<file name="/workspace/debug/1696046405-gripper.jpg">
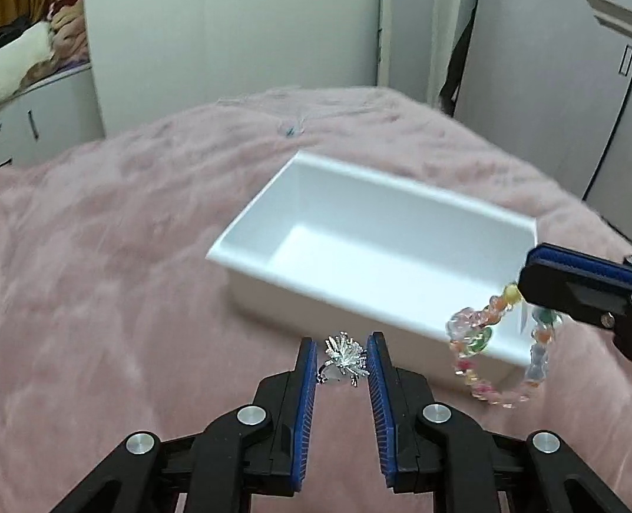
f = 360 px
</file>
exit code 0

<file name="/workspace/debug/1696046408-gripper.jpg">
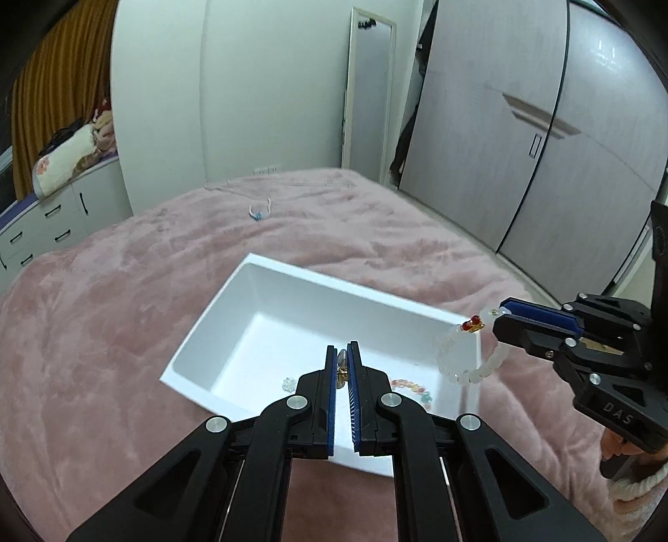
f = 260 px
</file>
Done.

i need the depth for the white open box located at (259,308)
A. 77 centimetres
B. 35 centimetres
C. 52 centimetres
B
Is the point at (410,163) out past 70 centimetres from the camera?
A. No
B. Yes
B
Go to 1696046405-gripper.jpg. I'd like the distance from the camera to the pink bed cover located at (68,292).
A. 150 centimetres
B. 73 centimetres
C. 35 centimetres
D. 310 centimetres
C
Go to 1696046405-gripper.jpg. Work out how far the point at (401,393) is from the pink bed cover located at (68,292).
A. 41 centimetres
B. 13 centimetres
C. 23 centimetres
A
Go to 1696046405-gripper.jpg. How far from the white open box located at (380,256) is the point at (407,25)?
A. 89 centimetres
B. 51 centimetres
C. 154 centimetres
C
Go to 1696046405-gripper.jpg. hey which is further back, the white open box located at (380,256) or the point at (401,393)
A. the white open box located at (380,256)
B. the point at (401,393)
A
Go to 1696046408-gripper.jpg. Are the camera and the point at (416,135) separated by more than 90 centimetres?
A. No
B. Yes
B
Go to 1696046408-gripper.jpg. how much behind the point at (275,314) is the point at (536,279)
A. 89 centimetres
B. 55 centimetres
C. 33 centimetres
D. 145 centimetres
A
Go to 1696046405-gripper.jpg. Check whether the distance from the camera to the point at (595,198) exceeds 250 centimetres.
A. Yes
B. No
B
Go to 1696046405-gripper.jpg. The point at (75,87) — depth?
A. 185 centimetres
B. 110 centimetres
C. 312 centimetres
B
